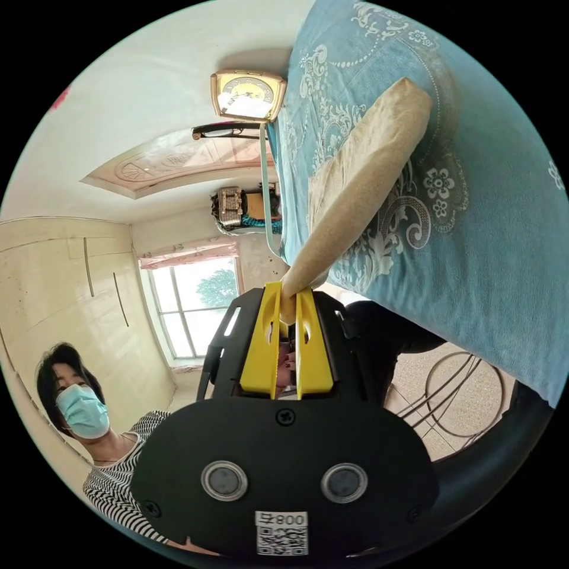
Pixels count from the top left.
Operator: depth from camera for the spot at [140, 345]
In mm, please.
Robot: 2340 mm
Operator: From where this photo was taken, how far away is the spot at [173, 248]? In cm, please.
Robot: 248.8 cm
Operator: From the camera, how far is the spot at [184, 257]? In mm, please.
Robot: 2561 mm
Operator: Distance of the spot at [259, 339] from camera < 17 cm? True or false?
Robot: True
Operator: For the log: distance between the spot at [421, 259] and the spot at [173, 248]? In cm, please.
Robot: 322.3 cm
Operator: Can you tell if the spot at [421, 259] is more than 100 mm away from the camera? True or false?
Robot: True
